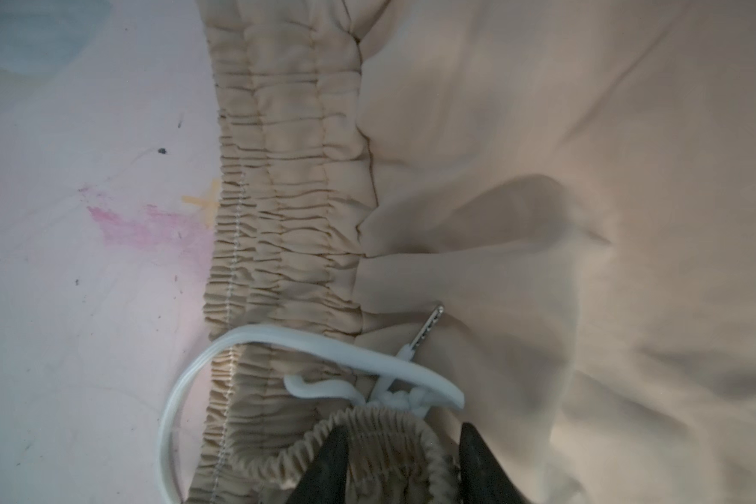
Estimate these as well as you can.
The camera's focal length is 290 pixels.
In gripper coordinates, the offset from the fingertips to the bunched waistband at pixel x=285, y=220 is 4.2 centimeters to the left, 5.4 centimeters up and 4.4 centimeters forward.
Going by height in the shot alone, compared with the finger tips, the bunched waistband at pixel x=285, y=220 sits higher.
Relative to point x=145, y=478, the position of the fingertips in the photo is higher.
